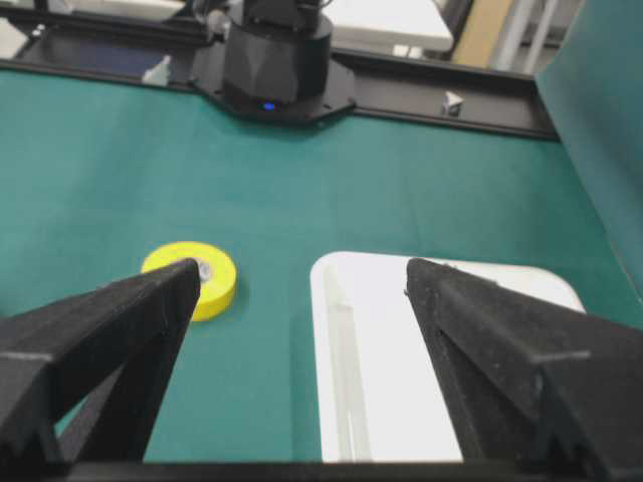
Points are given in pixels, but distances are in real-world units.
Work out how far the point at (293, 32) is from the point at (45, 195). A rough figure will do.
0.31 m

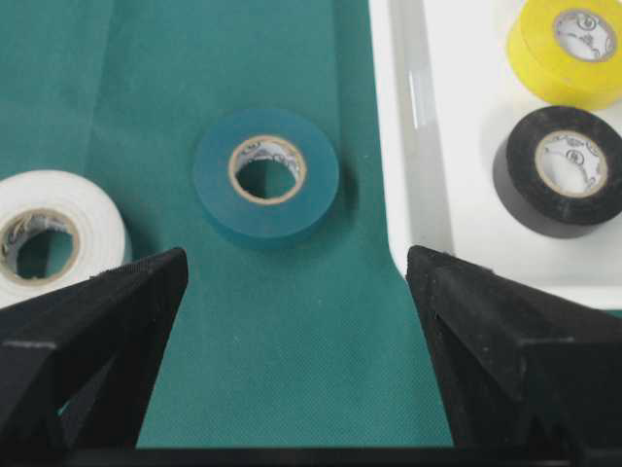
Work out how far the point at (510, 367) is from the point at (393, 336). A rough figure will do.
0.20 m

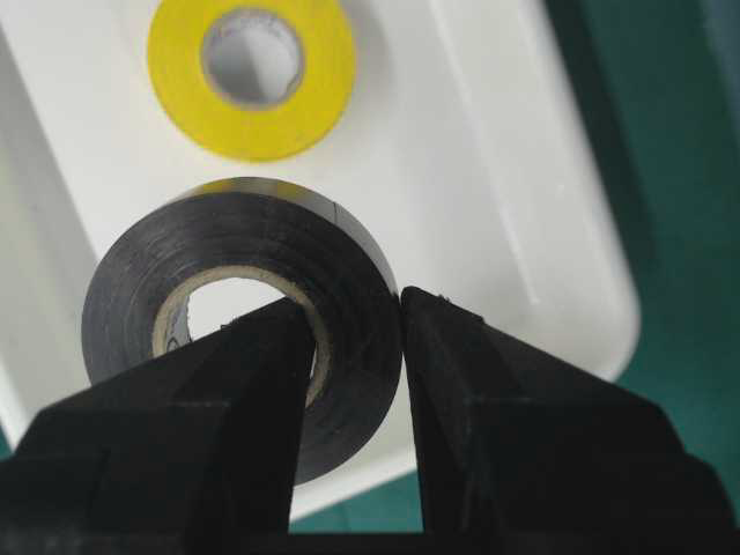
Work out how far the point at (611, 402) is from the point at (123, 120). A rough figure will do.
0.25 m

